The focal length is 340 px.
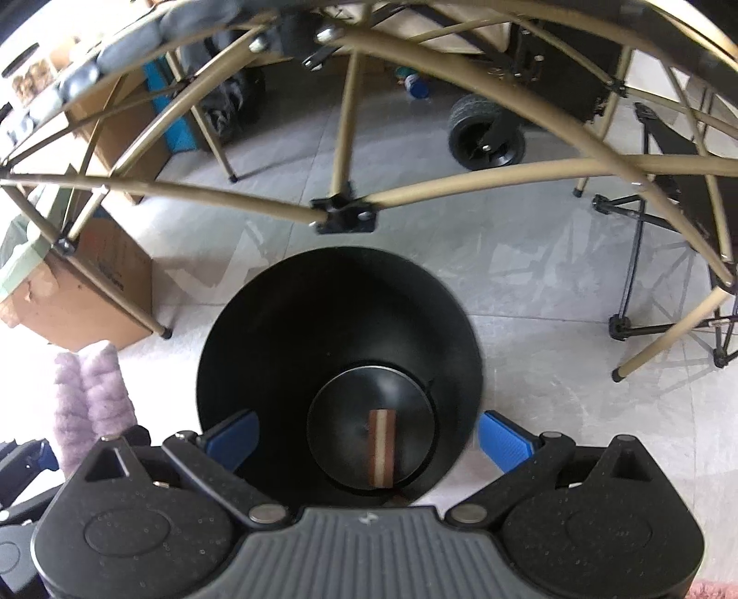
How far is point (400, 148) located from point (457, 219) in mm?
265

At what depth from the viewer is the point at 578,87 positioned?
0.491 meters

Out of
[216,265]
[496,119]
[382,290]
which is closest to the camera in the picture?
[382,290]

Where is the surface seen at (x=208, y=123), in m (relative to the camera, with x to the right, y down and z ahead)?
(-0.358, -0.462, 0.592)

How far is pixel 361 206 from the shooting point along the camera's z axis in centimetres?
24.0

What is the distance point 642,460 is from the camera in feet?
0.212

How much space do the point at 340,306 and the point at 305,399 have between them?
0.177m

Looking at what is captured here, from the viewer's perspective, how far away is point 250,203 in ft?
0.775

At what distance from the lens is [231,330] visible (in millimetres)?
281

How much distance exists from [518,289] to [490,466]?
30.2cm

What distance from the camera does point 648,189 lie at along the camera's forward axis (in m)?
0.151

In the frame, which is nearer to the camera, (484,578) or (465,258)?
(484,578)

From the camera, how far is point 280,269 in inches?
11.23

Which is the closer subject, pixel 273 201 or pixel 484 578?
pixel 484 578

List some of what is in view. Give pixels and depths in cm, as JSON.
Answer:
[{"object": "wheeled black cart", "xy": [489, 134], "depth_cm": 56.6}, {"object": "black stand", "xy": [635, 259], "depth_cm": 45.5}]

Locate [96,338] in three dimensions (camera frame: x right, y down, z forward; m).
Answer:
(-0.550, 0.012, 0.527)

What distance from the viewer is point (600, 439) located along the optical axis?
43.7cm

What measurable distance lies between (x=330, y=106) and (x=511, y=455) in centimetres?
105.6
